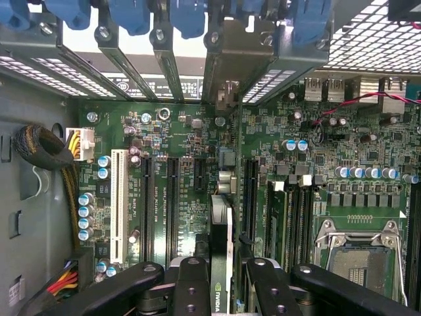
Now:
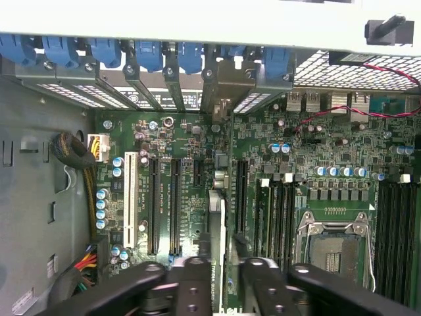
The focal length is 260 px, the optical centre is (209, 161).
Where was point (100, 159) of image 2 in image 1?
[81, 158]
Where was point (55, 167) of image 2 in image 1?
[21, 168]
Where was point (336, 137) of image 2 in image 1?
[361, 133]
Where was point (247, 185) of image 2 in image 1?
[256, 189]
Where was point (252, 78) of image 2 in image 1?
[272, 45]
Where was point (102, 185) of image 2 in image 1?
[86, 188]
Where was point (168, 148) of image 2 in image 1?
[163, 145]
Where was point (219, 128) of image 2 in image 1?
[224, 122]
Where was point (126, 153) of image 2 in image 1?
[113, 151]
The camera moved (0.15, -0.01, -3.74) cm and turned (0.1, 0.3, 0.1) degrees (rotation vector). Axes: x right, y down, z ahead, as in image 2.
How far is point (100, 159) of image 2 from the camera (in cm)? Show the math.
In image 1: (81, 158)
Lens distortion: small
Corrected for the turn = (81, 158) rotated by (-0.1, -0.3, -0.1) degrees = (79, 159)
Disparity in x = 79 - 100 = -21 px
Pixels from centre = 79 - 209 = -130 px
Depth = (focal length × move right - pixels from centre × move ahead) / disparity = (260 × 0.15 - (-130) × (-3.74)) / (-21) = (39 - 486.2) / (-21) = -447.2 / (-21) = 21.3 cm
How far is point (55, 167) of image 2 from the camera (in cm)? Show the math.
In image 1: (21, 168)
Lens distortion: small
Corrected for the turn = (21, 168) rotated by (-0.1, -0.3, -0.1) degrees = (19, 169)
Disparity in x = 19 - 55 = -36 px
Pixels from centre = 19 - 209 = -190 px
Depth = (focal length × move right - pixels from centre × move ahead) / disparity = (260 × 0.15 - (-190) × (-3.74)) / (-36) = (39 - 710.6) / (-36) = -671.6 / (-36) = 18.7 cm
